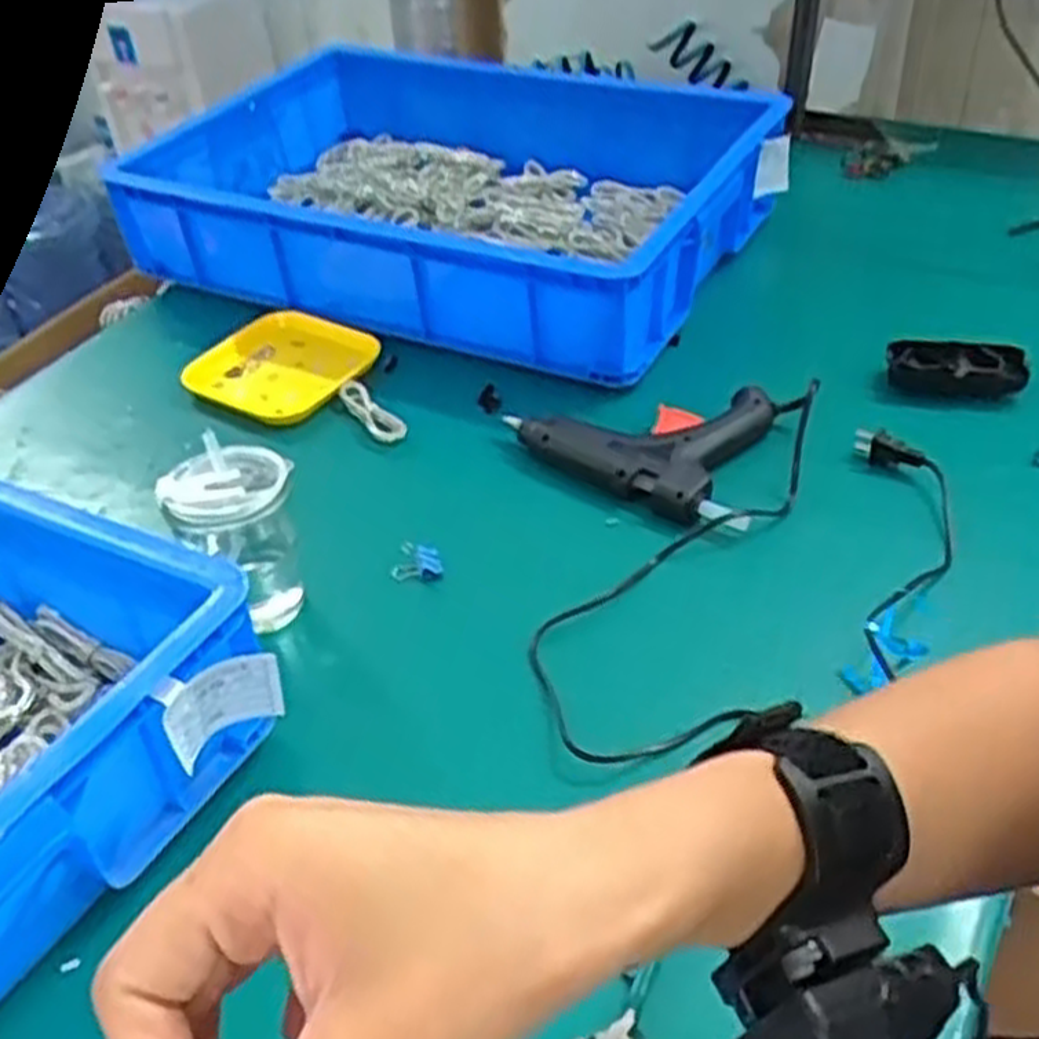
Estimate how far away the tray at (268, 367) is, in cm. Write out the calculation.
Edges: (180, 381), (380, 345)
Physical span ≈ 17.8 cm
Span in pixels = √((380 - 180)² + (381 - 345)²) = 203 px
Focal length ≈ 1070 px
Distance from the camera = focal length · physical span / span in pixels = 1070 · 17.8 / 203 = 93.8 cm
